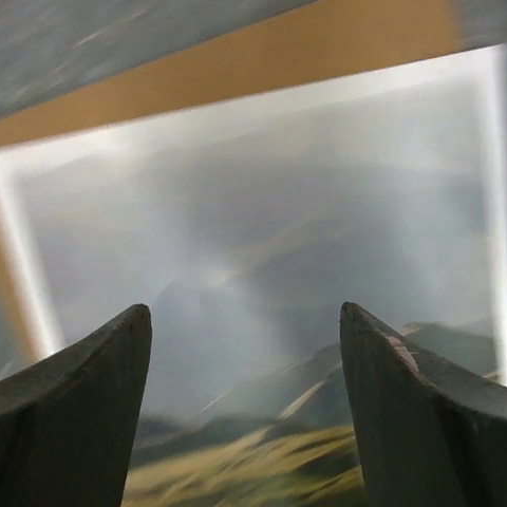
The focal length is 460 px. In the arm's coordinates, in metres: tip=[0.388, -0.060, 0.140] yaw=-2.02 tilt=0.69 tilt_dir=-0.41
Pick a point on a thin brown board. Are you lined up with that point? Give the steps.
Thin brown board: pixel (339, 37)
Where the gripper would land if lowered straight down: (251, 245)
Offset right in the picture: about 0.048 m
Offset up in the picture: about 0.116 m
Picture right, in the arm's axes = (cos(yaw), sin(yaw)) = (cos(-2.02), sin(-2.02)) = (-0.434, -0.901)
Picture up, in the arm's axes = (-sin(yaw), cos(yaw)) = (0.901, -0.434)
Move = offset right * picture right + offset up * picture up = 0.048 * (-0.434, -0.901) + 0.116 * (0.901, -0.434) = (0.084, -0.094) m
New position = tip + move = (0.388, -0.060) + (0.084, -0.094) = (0.472, -0.154) m
Length of the move = sqrt(0.084^2 + (-0.094)^2) = 0.126 m
Lined up (within 0.02 m)? 0.126 >= 0.02, so no
